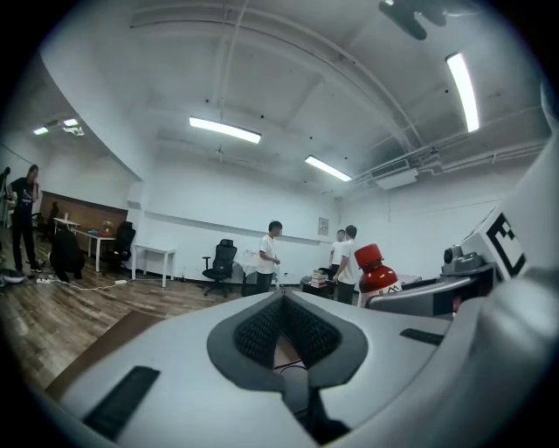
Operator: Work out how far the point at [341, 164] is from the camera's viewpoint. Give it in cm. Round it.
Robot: Approximately 343 cm.
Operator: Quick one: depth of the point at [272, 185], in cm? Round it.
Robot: I'd estimate 391 cm.
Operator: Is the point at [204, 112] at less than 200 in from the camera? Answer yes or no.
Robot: Yes
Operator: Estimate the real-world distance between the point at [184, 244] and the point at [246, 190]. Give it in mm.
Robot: They're about 2189 mm apart.
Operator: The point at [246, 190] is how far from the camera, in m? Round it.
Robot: 3.59 m or so.
